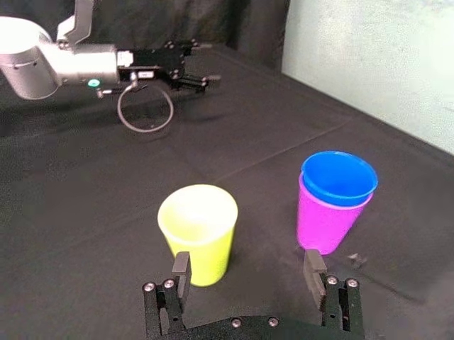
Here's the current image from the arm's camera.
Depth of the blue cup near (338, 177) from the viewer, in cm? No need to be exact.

28 cm

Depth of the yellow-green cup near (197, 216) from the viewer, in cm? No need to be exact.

26 cm

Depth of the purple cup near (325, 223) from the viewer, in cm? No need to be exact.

25 cm

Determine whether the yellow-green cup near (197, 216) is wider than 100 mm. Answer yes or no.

No

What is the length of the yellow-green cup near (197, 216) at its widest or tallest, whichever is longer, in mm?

87 mm

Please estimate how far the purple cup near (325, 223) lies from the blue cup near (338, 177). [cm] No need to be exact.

6 cm

